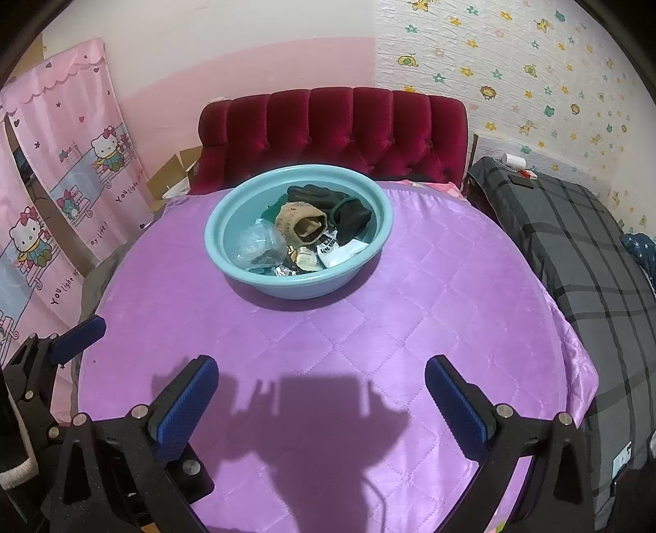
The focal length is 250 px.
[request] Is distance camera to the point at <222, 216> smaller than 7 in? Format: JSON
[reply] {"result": false}
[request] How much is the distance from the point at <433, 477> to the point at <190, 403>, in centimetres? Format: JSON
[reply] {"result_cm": 27.5}
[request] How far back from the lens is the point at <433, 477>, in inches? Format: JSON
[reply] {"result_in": 8.0}
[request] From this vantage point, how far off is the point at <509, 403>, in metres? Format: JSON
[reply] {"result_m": 0.234}
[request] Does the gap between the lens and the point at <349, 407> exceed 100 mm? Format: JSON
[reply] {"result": true}
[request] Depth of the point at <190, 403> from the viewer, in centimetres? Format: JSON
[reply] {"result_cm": 8.5}
